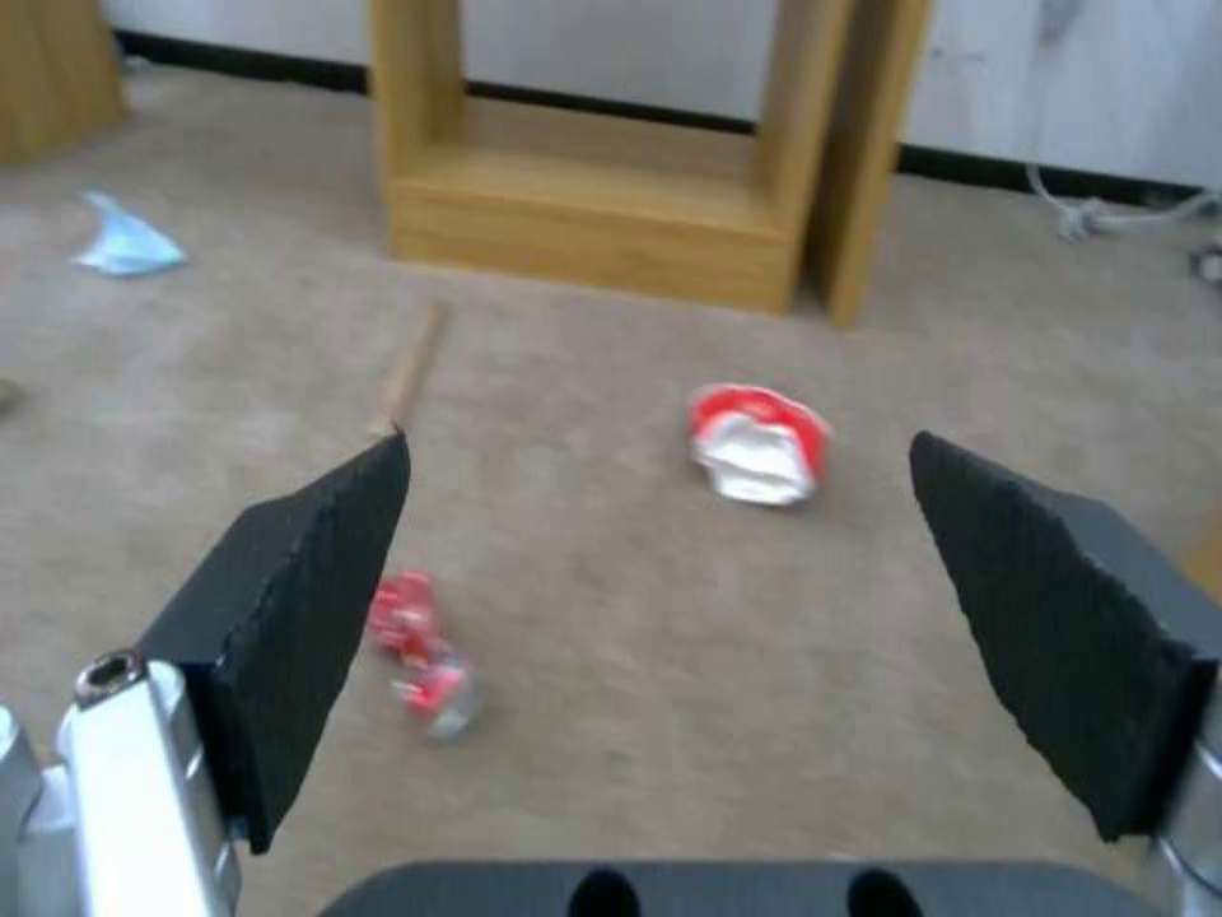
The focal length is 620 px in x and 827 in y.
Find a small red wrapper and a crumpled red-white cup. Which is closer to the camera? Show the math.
Small red wrapper: pixel (415, 643), depth ~ 48.2 cm
Crumpled red-white cup: pixel (759, 447), depth ~ 63.3 cm
Comparison: 48.2 < 63.3
Answer: small red wrapper
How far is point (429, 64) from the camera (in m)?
0.944
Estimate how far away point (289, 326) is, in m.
0.776
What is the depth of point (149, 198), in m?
0.975
